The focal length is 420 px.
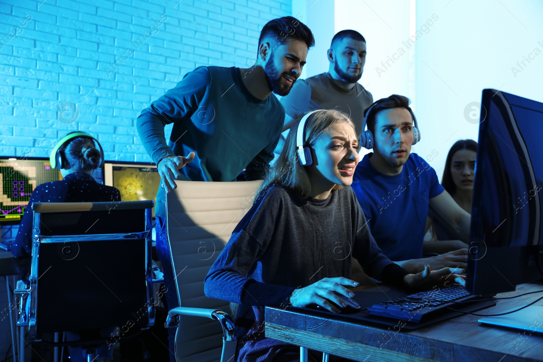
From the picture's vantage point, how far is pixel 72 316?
5.58ft

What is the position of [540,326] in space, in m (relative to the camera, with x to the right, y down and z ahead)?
(0.41, 0.22, 0.64)

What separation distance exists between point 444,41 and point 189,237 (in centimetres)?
282

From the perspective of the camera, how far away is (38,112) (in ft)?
8.66

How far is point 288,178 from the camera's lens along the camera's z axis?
1.22 m

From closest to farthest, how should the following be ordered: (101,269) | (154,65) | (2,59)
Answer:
(101,269)
(2,59)
(154,65)

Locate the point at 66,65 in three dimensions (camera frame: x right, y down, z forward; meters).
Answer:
(-1.33, -0.75, 2.74)

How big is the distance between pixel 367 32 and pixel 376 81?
0.42 meters

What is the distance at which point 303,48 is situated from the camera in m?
1.95

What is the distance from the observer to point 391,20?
12.1ft

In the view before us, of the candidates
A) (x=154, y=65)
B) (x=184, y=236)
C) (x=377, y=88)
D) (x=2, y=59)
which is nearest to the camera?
(x=184, y=236)

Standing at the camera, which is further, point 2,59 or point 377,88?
point 377,88

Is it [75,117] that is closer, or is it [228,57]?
[75,117]

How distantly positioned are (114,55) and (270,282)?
2.40m

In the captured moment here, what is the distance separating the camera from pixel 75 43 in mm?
2777

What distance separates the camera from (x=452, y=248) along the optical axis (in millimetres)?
1720

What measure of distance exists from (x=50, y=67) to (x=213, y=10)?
54.5 inches

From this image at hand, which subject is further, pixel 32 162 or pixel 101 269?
pixel 32 162

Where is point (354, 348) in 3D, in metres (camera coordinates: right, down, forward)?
(0.13, 0.26, 0.64)

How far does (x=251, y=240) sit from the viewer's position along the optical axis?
1.06 metres

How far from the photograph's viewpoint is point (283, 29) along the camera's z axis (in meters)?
1.91

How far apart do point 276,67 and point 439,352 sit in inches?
60.5

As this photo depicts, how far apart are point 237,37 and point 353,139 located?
2.68 m
